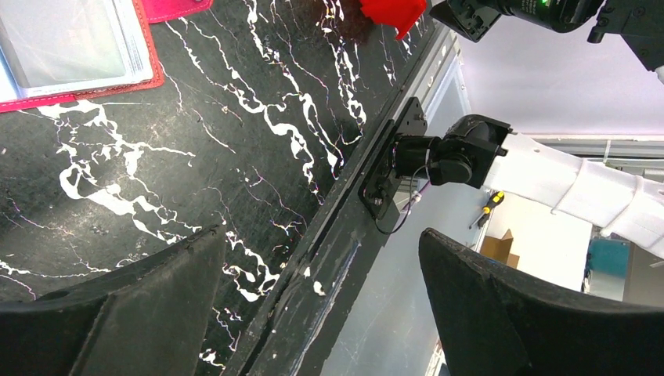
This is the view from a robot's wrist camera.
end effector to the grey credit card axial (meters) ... 0.105
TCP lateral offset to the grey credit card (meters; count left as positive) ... 0.146
